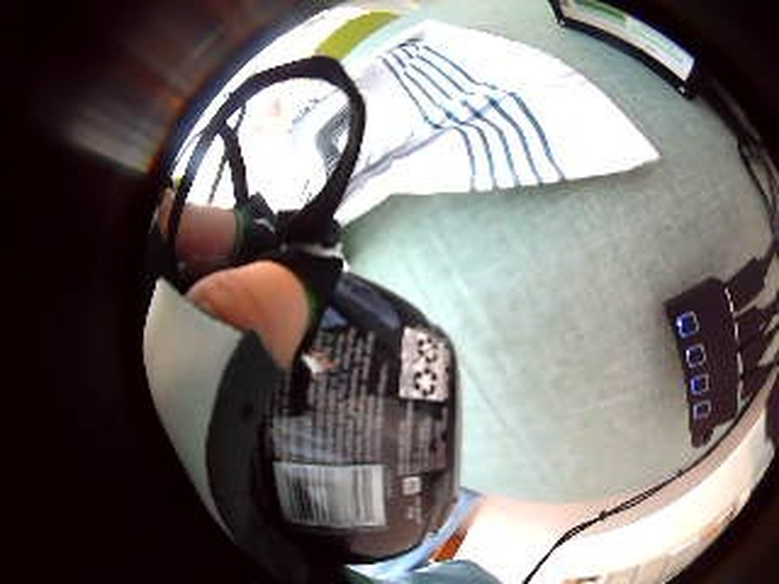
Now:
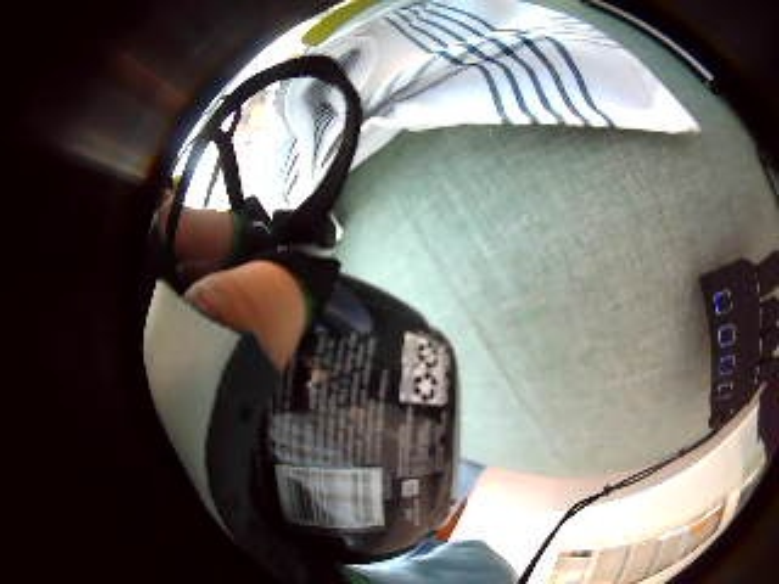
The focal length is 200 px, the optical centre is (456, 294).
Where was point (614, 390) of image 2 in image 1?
[589, 414]
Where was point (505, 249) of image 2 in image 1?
[479, 291]
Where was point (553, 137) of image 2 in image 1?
[517, 194]
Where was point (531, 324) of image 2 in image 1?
[506, 355]
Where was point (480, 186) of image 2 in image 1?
[459, 237]
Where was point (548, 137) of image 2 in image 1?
[513, 195]
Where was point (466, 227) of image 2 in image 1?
[448, 272]
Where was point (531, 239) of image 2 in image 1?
[501, 282]
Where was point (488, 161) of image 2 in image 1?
[464, 217]
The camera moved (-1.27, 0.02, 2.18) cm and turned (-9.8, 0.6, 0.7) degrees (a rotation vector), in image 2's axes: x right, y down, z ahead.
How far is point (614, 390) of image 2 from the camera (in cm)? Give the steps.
Same point in image 1: (589, 414)
Lens distortion: too large to triangulate
Depth ≈ 9.6 cm
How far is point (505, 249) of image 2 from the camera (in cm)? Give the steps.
Same point in image 1: (479, 291)
Lens distortion: small
With the camera's turn undone = (479, 291) rotated by (9.8, -0.6, -0.7) degrees = (477, 256)
Parallax in x = 477 − 505 = -28 px
Pixels from centre = 477 − 456 = 21 px
Depth = (focal length × move right − pixels from centre × move ahead) ÷ parallax = (200 × (-1.27) − 21 × 2.18) ÷ (-28) = (-254 − 45.78) ÷ (-28) = -299.78 ÷ (-28) = 10.7 cm
